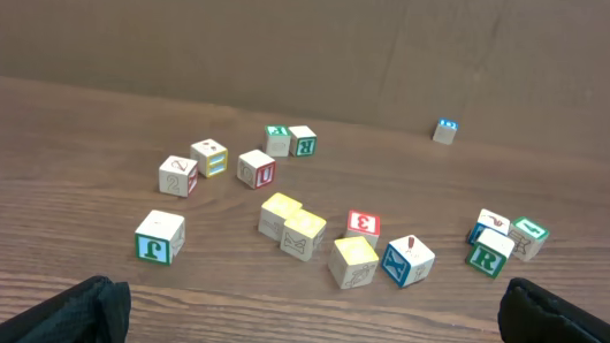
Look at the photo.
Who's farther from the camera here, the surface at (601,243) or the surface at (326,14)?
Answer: the surface at (326,14)
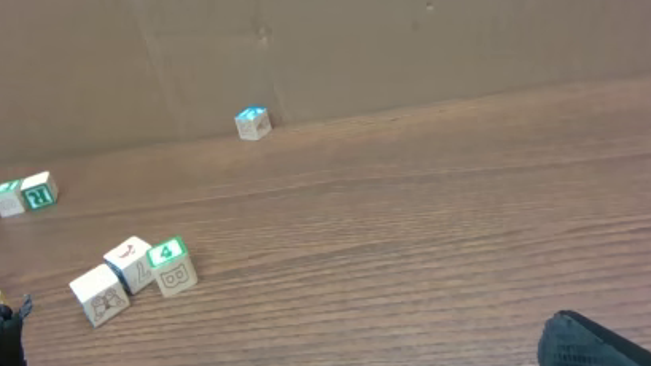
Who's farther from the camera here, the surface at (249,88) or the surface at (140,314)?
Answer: the surface at (249,88)
